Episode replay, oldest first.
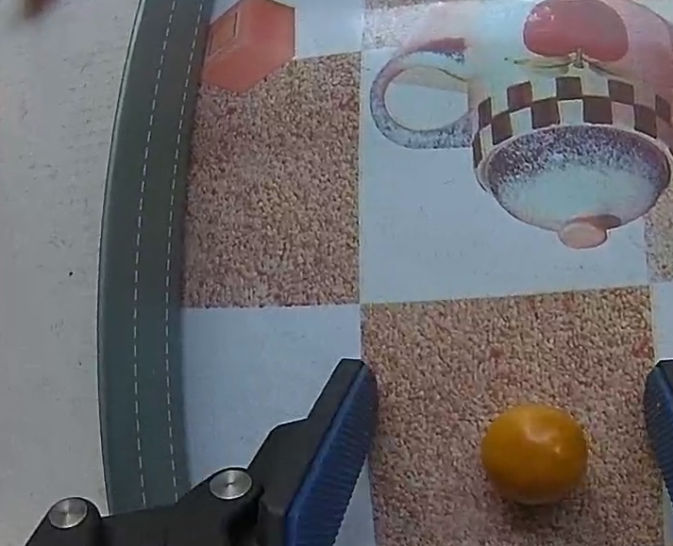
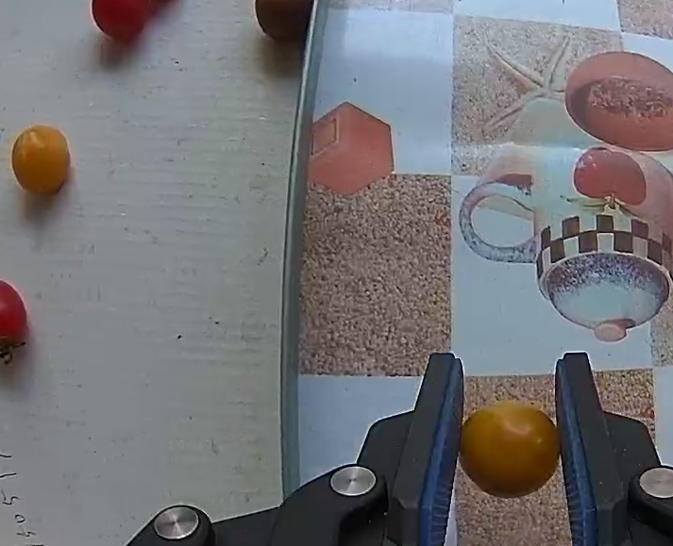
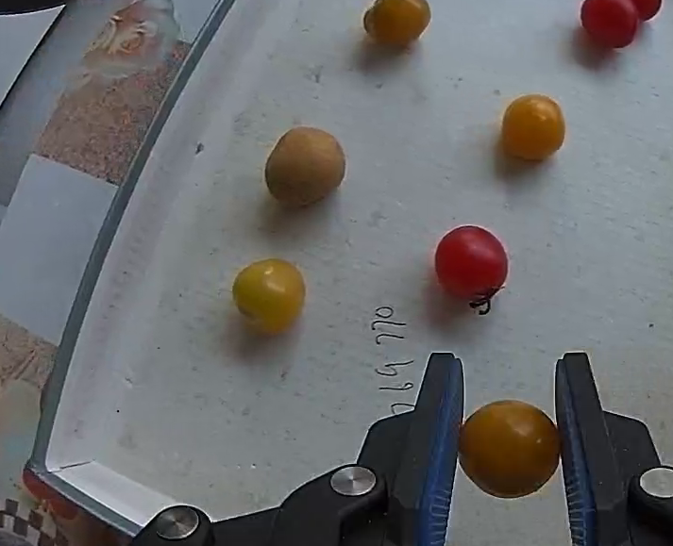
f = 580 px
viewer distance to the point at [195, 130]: 19.9 cm.
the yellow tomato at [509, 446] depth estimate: 10.7 cm.
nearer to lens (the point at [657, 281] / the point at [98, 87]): The point at [657, 281].
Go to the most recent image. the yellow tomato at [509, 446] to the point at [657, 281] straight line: 10.5 cm.
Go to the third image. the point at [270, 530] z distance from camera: 8.0 cm.
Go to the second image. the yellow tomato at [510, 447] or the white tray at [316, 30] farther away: The white tray.
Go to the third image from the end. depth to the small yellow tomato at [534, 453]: 10.2 cm.
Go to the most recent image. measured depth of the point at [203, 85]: 19.1 cm.
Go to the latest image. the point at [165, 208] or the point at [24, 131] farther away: The point at [24, 131].
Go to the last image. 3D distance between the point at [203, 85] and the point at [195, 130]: 1.6 cm.
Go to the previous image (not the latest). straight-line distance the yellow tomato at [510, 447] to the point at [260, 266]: 9.8 cm.
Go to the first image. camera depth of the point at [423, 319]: 12.9 cm.
